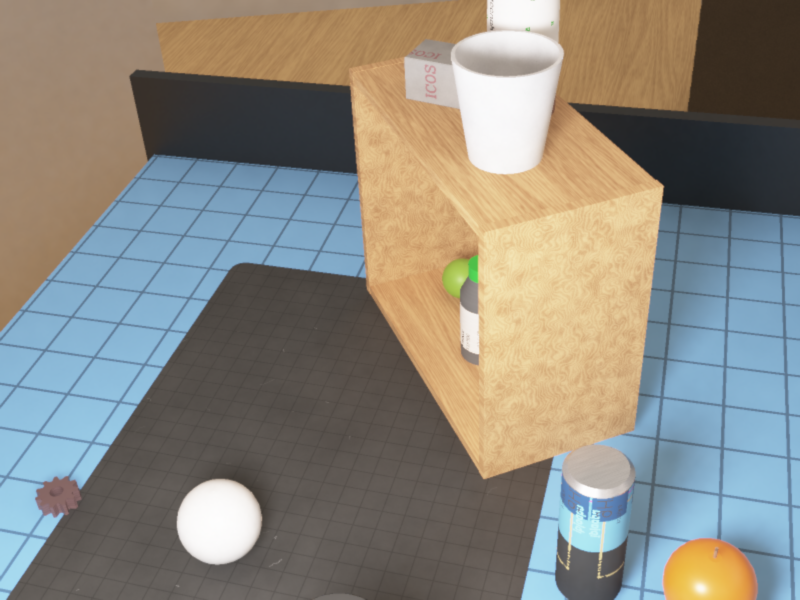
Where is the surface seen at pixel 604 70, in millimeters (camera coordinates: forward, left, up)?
(3249, -619, 695)

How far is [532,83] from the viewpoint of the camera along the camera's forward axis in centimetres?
80.5

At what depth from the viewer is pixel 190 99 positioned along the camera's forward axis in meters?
1.39

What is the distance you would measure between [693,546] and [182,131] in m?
0.89

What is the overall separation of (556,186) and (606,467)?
222mm

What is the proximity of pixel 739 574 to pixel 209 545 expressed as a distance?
40.7 centimetres

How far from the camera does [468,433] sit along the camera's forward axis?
99.0 cm

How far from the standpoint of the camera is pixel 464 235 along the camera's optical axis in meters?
1.19

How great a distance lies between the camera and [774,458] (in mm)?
962

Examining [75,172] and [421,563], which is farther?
[75,172]

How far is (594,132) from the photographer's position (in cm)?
90.9

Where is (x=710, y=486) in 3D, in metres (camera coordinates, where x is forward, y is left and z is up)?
(0.939, -0.272, -0.163)

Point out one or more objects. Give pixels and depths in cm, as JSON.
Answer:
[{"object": "gear", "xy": [58, 496], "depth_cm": 94.7}, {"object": "can", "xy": [593, 522], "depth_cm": 78.1}]

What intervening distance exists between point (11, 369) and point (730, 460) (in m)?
0.72

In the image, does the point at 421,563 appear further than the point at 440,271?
No

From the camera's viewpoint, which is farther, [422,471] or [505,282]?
[422,471]

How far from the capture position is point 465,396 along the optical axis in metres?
1.03

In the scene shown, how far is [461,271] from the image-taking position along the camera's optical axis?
1.12m
